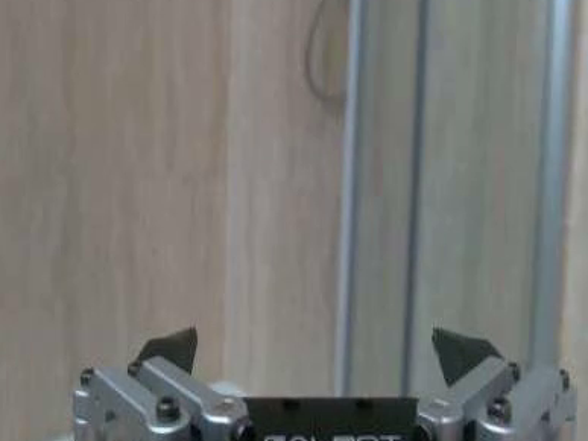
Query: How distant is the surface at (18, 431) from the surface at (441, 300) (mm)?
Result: 887 mm
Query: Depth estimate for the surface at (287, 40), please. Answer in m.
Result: 1.154 m
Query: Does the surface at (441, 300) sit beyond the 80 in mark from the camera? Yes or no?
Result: no
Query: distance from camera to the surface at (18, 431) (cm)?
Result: 104.9 cm
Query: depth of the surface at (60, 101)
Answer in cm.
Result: 104.4 cm
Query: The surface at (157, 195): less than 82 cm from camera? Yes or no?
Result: no
